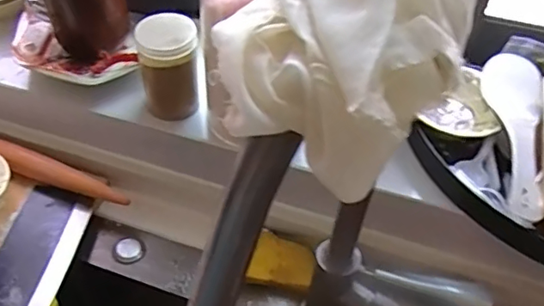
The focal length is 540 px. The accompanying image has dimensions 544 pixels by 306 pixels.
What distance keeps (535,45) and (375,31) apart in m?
0.508

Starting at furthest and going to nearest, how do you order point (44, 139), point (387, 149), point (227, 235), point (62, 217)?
point (44, 139), point (62, 217), point (227, 235), point (387, 149)

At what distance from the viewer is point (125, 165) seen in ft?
2.200

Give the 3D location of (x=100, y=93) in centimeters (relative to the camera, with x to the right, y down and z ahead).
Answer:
(-20.6, -7.1, 63.1)

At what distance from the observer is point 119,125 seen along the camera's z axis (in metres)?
0.652

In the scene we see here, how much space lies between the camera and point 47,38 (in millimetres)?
671

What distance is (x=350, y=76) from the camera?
197mm

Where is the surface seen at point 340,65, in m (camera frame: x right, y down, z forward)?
(0.024, -0.031, 0.202)

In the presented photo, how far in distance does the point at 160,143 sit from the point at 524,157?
16.02 inches

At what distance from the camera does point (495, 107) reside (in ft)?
1.942

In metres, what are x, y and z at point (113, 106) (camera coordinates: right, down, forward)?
(-0.190, -0.055, 0.633)

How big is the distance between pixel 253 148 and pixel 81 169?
0.503 meters

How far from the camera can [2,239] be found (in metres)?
0.591

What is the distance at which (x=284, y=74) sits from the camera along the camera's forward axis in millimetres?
216

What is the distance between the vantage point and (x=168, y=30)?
0.570m

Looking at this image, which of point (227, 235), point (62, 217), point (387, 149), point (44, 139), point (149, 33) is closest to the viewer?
point (387, 149)

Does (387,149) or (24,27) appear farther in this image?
(24,27)

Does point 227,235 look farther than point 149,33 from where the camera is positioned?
No

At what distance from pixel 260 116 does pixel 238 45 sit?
31mm

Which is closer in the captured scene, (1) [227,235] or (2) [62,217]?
(1) [227,235]

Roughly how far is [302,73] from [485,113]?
18.50 inches

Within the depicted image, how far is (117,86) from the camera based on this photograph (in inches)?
25.00

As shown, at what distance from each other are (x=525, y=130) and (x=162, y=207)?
42.4 cm
